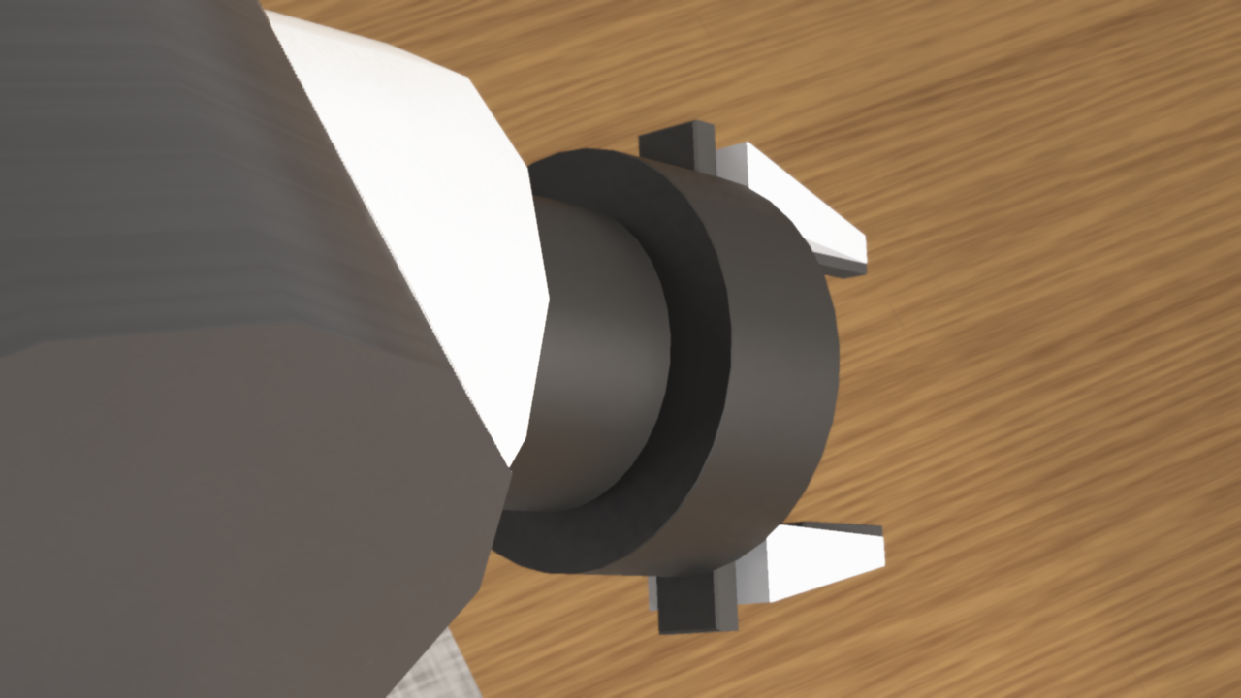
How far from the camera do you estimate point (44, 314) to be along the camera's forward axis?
18.2 cm

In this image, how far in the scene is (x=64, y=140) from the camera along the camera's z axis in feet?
0.652

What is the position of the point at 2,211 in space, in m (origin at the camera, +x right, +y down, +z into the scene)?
(-0.056, -0.013, 0.189)

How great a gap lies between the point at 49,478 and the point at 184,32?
53mm

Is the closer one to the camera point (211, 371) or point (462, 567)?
point (211, 371)

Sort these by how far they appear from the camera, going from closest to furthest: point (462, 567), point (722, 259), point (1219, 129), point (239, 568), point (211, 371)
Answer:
point (211, 371), point (239, 568), point (462, 567), point (722, 259), point (1219, 129)

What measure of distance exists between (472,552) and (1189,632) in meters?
1.537

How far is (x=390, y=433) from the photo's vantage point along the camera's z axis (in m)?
0.217

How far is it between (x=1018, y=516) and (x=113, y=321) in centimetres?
161.7

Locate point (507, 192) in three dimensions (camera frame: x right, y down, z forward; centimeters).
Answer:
(-1.5, -2.1, 27.6)

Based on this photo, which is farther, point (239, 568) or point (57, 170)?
point (239, 568)

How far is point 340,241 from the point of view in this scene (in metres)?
0.215

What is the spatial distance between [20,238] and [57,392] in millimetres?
14

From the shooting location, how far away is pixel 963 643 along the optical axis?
5.517 ft

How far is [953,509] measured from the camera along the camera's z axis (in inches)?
69.00

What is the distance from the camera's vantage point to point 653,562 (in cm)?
33.4

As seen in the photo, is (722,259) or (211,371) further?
(722,259)

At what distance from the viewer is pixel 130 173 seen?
0.654 ft

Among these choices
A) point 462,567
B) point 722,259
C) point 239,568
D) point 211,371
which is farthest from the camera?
point 722,259

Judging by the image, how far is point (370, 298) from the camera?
21.1cm

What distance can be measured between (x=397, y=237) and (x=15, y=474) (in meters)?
0.075

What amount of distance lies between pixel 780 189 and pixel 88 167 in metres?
0.193

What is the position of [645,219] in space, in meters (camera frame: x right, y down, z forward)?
(0.004, -0.021, 0.330)
